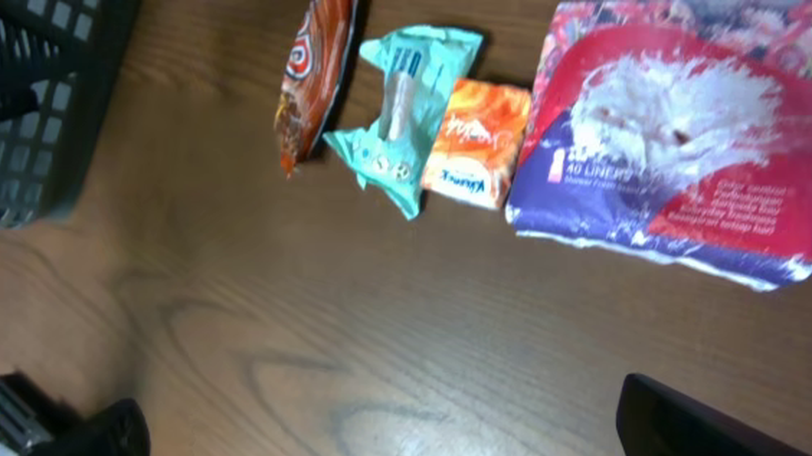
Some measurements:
The orange packet located at (477, 146) is located 21.7 centimeters from the end effector's fingertips.
The teal packet located at (422, 55) is located 26.1 centimeters from the end effector's fingertips.
